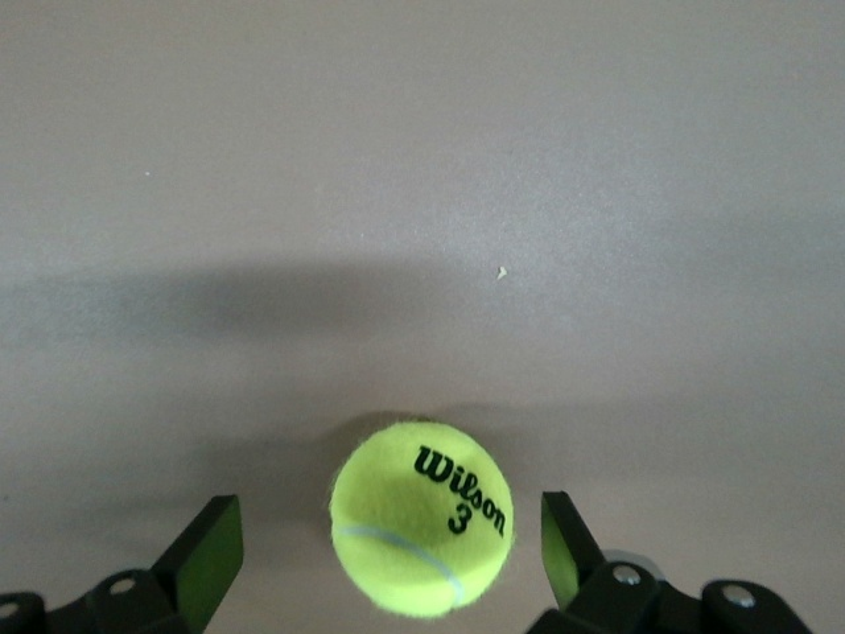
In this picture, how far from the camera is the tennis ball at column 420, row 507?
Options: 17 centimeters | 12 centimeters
17 centimeters
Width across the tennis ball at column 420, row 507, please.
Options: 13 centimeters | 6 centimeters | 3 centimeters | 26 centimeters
6 centimeters
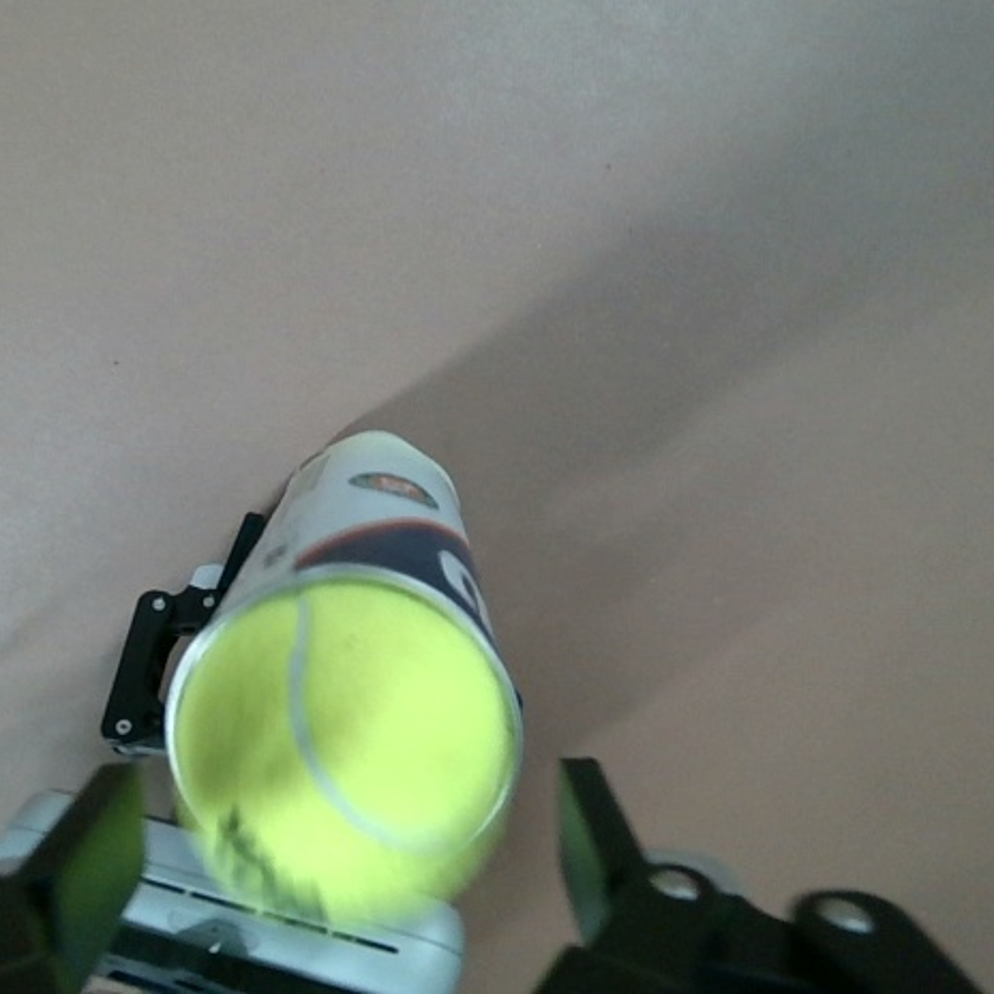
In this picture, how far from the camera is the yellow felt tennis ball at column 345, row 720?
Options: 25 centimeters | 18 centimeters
18 centimeters
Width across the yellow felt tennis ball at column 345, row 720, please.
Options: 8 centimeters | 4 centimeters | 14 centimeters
8 centimeters
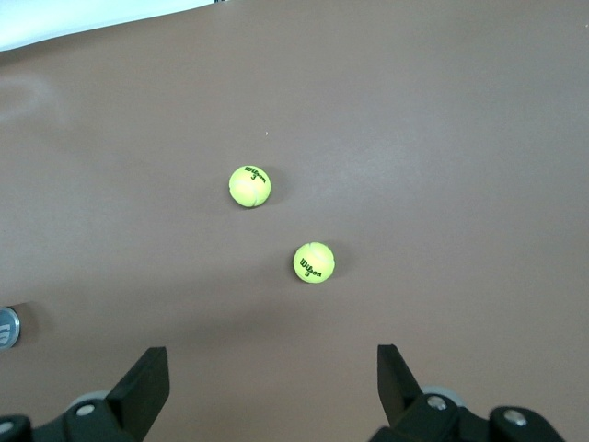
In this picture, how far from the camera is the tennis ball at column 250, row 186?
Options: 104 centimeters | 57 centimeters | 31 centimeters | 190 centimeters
57 centimeters
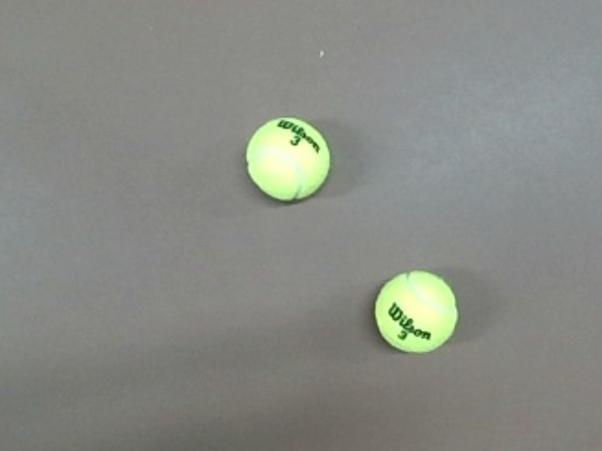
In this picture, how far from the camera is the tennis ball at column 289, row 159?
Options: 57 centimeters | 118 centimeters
57 centimeters
